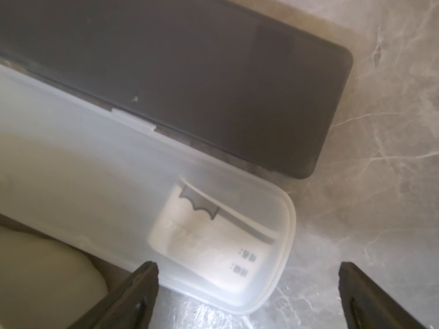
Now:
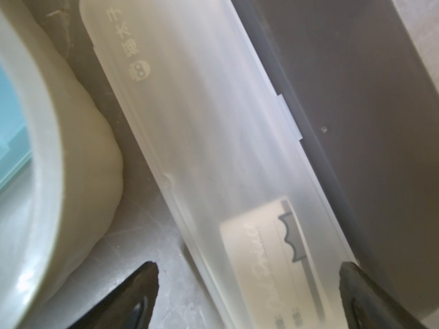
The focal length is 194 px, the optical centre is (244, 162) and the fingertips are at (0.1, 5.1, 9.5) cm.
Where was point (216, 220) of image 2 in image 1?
[144, 236]
